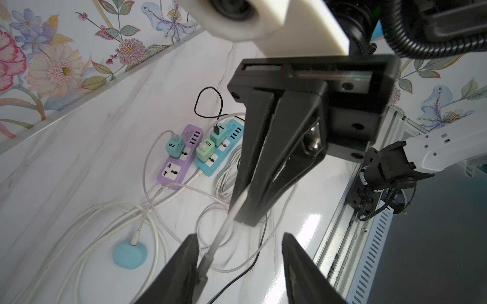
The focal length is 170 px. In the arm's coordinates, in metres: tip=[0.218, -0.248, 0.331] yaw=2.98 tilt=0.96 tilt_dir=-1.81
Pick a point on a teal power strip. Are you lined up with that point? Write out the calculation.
Teal power strip: at (224, 147)
Where the gripper would land, going straight down: (225, 244)
Offset right in the image ≈ -0.014 m
Offset up in the image ≈ 0.209 m
Image right, in the arm's axes = (cos(yaw), sin(yaw)) = (cos(2.98), sin(2.98)) = (-0.987, 0.161)
Image up, in the arm's axes = (-sin(yaw), cos(yaw)) = (-0.161, -0.987)
Move = offset right * image right + offset up * image up = -0.014 * (-0.987, 0.161) + 0.209 * (-0.161, -0.987) = (-0.020, -0.209) m
New position = tip + move = (0.218, -0.248) + (-0.020, -0.209) = (0.198, -0.457) m
Distance to move = sqrt((-0.020)^2 + (-0.209)^2) = 0.210 m
Lined up (within 0.02 m)? 0.210 >= 0.02, so no
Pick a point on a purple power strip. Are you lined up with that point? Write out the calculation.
Purple power strip: at (179, 160)
Where the gripper would land, going straight down: (225, 244)
Offset right in the image ≈ -0.121 m
Offset up in the image ≈ 0.169 m
Image right, in the arm's axes = (cos(yaw), sin(yaw)) = (cos(2.98), sin(2.98)) = (-0.987, 0.161)
Image up, in the arm's axes = (-sin(yaw), cos(yaw)) = (-0.161, -0.987)
Move = offset right * image right + offset up * image up = -0.121 * (-0.987, 0.161) + 0.169 * (-0.161, -0.987) = (0.092, -0.186) m
New position = tip + move = (0.218, -0.248) + (0.092, -0.186) = (0.310, -0.434) m
Distance to move = sqrt(0.092^2 + (-0.186)^2) = 0.208 m
Lined up (within 0.02 m)? 0.208 >= 0.02, so no
